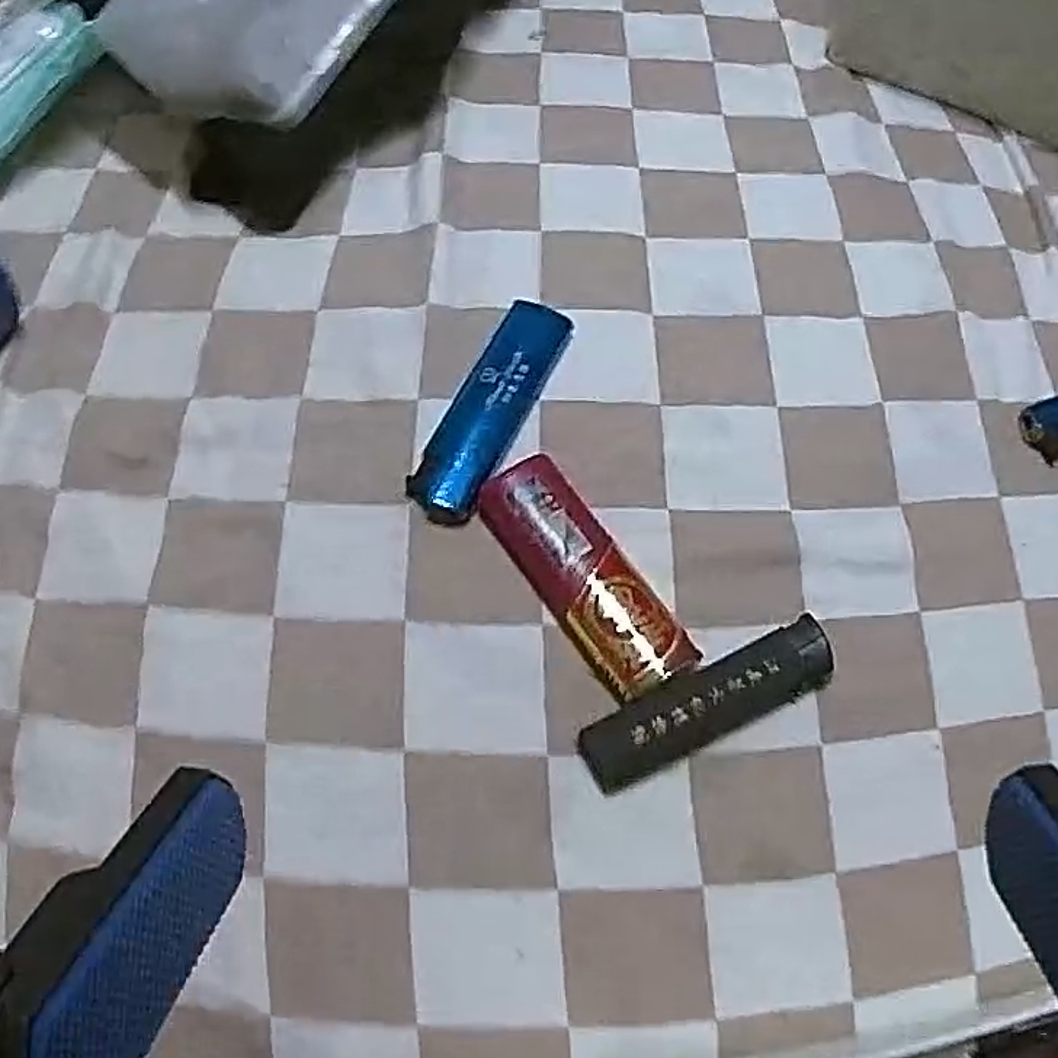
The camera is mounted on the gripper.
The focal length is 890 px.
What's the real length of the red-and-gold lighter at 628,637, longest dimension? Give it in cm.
About 7.8 centimeters.
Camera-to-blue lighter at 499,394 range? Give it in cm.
About 28.0 centimeters.
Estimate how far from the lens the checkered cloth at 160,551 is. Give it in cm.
About 25.0 centimeters.
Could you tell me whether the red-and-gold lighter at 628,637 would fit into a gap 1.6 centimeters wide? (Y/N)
N.
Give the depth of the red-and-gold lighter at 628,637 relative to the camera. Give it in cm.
About 25.0 centimeters.
